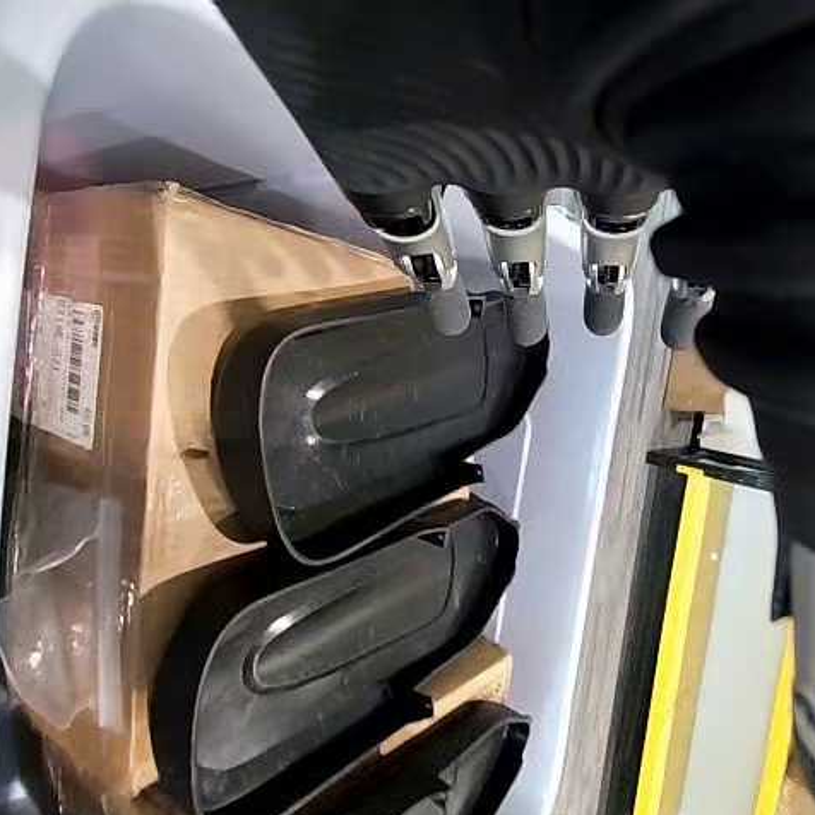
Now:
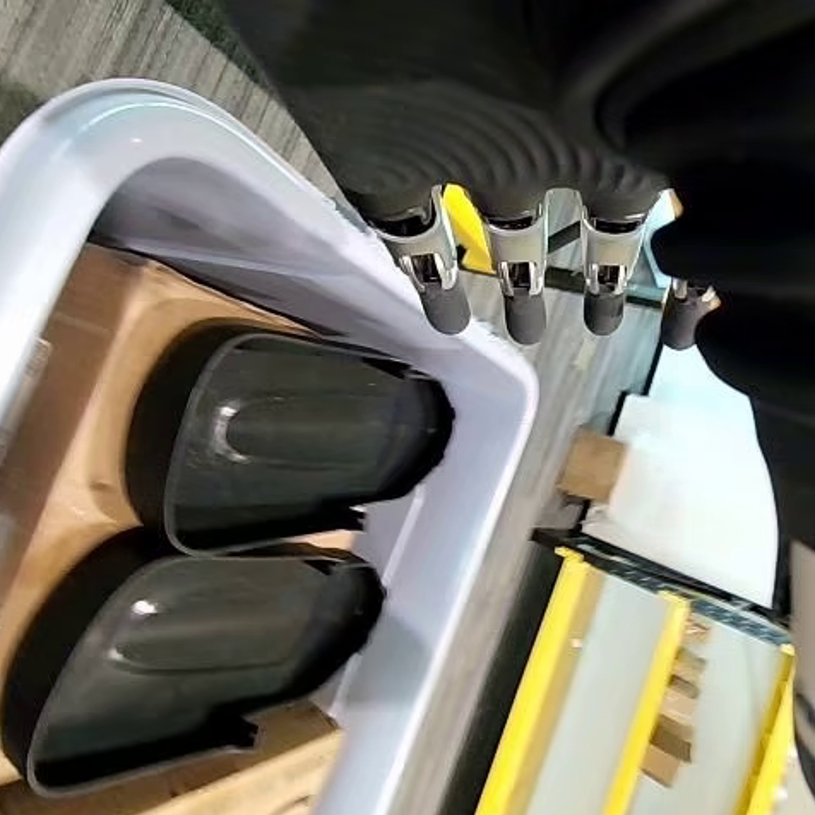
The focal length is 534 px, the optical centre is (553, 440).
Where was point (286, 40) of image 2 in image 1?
on the gripper
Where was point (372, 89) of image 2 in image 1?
on the gripper
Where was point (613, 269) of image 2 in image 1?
on the gripper
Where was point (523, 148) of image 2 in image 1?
on the gripper
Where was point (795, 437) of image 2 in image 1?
on the gripper
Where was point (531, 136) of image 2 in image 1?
on the gripper
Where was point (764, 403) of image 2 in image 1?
on the gripper
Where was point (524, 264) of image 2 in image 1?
on the gripper
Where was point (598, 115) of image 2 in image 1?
on the gripper
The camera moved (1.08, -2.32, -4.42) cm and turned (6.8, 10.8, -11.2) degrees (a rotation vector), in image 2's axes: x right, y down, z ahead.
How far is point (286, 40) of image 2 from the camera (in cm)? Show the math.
Match in image 1: it moves with the camera, so can't triangulate
Estimated depth ≈ 6.6 cm
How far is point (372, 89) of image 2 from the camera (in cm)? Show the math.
Match in image 1: it moves with the camera, so can't triangulate
Estimated depth ≈ 7.6 cm
